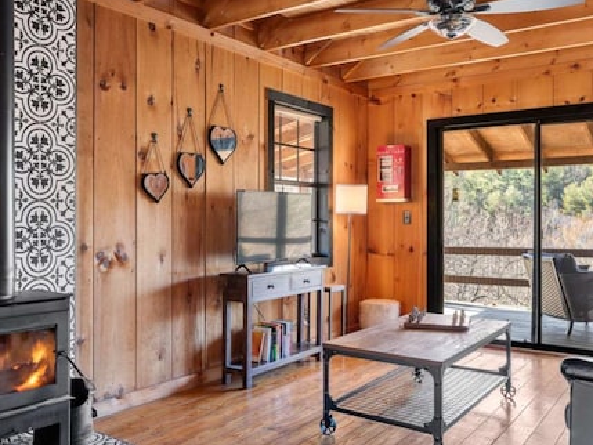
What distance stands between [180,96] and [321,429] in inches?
93.9

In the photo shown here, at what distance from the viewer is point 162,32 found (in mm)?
3729

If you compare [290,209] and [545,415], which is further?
[290,209]

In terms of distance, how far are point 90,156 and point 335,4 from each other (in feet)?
7.06

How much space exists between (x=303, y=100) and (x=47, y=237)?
2762 mm

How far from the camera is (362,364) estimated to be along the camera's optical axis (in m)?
4.61

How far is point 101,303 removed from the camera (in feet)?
11.0

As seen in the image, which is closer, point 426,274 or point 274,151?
point 274,151

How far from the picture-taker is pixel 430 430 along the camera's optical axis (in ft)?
8.98

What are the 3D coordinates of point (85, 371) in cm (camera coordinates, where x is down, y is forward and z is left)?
(89, 327, 126)

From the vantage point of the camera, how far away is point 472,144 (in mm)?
5518

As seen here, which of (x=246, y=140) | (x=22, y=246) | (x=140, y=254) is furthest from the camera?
(x=246, y=140)

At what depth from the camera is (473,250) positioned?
5.50 metres

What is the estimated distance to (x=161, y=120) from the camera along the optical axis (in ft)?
12.1

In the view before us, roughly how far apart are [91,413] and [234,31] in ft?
9.67

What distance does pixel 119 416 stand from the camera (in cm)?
332

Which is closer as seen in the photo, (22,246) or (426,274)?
(22,246)

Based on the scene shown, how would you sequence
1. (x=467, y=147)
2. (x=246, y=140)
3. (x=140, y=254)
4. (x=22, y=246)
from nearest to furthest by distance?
1. (x=22, y=246)
2. (x=140, y=254)
3. (x=246, y=140)
4. (x=467, y=147)

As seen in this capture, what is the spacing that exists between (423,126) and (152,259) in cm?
334

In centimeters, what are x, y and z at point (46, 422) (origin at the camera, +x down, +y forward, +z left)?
(93, 253, 116)

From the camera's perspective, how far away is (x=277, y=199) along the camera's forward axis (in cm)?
430

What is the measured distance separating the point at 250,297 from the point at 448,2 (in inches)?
89.1

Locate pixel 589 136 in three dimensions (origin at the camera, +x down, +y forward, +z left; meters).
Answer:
(-0.77, 4.93, -2.63)
